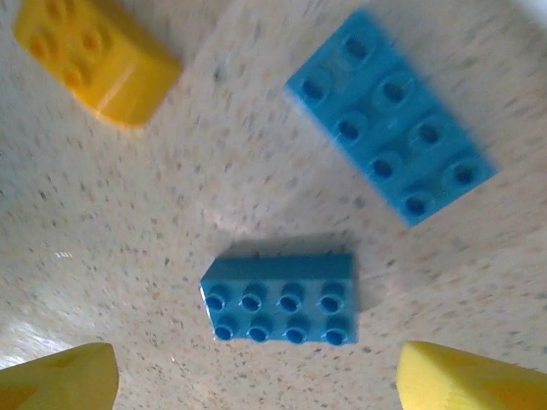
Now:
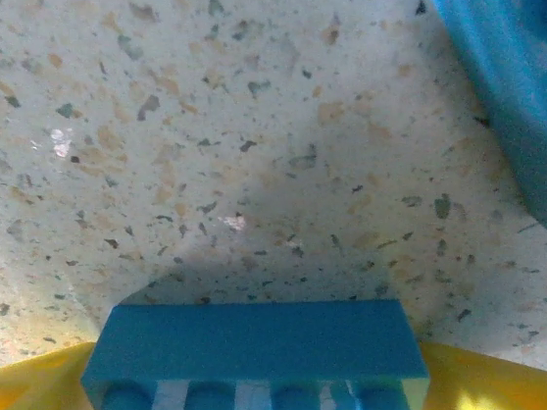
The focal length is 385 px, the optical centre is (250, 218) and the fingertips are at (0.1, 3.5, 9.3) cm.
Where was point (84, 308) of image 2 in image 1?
[201, 260]
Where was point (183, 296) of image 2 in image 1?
[247, 251]
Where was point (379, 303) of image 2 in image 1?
[342, 255]
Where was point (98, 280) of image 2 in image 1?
[208, 244]
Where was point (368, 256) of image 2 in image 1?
[331, 229]
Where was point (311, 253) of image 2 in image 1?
[303, 228]
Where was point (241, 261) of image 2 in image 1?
[272, 232]
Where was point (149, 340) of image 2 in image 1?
[229, 269]
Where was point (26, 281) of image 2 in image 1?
[177, 246]
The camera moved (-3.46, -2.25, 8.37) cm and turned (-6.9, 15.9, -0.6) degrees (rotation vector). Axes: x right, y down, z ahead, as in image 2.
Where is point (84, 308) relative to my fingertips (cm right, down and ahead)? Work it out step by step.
Match in image 1: (201, 260)
Lens distortion: small
Corrected for the turn = (201, 260) rotated by (6.9, -15.9, 0.6) degrees = (86, 213)
Shift in y = 213 − 308 = -95 px
Pixels from centre = 213 − 218 = -5 px
Depth = (focal length × move down − pixels from centre × move ahead) ÷ shift = (385 × (-2.25) − (-5) × 8.37) ÷ (-95) = (-866.25 − (-41.85)) ÷ (-95) = -824.4 ÷ (-95) = 8.7 cm
Right of the camera = (x − centre x) × depth ÷ focal length = (84 − 250) × 8.7 ÷ 385 = -3.8 cm
Down from the camera = (y − centre y) × depth ÷ focal length = (308 − 218) × 8.7 ÷ 385 = 2.0 cm
Offset = (right, down, depth) − fingertips = (-3.8, 2.0, 8.7) − (0.1, 3.5, 9.3) = (-3.9, -1.5, -0.6) cm
If I closed now, would that point be between the fingertips? maybe
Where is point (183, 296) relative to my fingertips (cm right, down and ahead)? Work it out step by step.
Match in image 1: (247, 251)
Lens distortion: small
Corrected for the turn = (247, 251) rotated by (6.9, -15.9, 0.6) degrees = (137, 204)
Shift in y = 204 − 296 = -92 px
Pixels from centre = 204 − 218 = -14 px
Depth = (focal length × move down − pixels from centre × move ahead) ÷ shift = (385 × (-2.25) − (-14) × 8.37) ÷ (-92) = (-866.25 − (-117.18)) ÷ (-92) = -749.07 ÷ (-92) = 8.1 cm
Right of the camera = (x − centre x) × depth ÷ focal length = (183 − 250) × 8.1 ÷ 385 = -1.4 cm
Down from the camera = (y − centre y) × depth ÷ focal length = (296 − 218) × 8.1 ÷ 385 = 1.6 cm
Offset = (right, down, depth) − fingertips = (-1.4, 1.6, 8.1) − (0.1, 3.5, 9.3) = (-1.5, -1.9, -1.2) cm
If I closed now, would that point be between the fingertips? no
